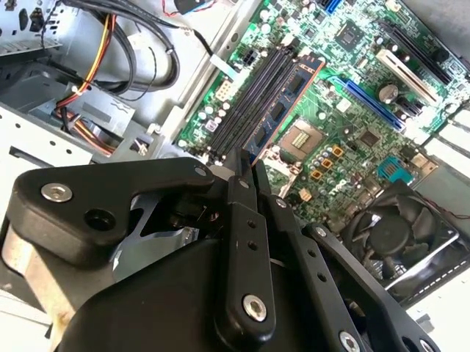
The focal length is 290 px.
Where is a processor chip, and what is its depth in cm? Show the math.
Pixel: (302, 138)
Edge pixels: (291, 154), (311, 126)
Size in pixels = √((311 - 291)² + (154 - 126)²) = 34 px
Physical size ≈ 3.8 cm
Distance from the camera = focal length × physical size / size in pixels = 290 × 3.8 / 34 = 32.4 cm
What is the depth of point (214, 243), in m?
0.09
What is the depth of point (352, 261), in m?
0.11
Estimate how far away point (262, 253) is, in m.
0.08
